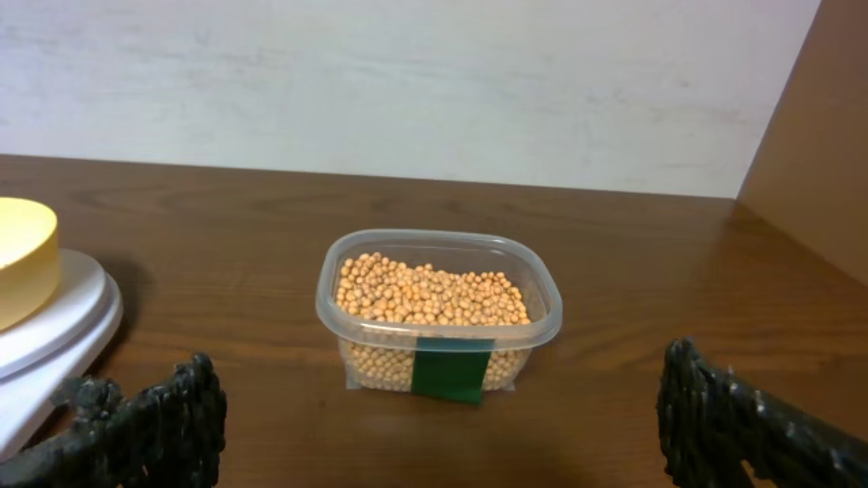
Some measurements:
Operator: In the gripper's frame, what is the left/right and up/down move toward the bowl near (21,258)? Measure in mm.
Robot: Left 240 mm / down 43 mm
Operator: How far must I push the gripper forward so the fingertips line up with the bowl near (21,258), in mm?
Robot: 154 mm
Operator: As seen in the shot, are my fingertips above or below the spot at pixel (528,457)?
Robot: Above
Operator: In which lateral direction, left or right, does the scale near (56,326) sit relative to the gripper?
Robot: Left
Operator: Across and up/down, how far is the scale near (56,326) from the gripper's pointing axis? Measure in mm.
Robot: Left 236 mm / down 91 mm
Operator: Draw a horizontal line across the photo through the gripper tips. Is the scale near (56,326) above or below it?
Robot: Above
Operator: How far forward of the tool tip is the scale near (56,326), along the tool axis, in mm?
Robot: 154 mm
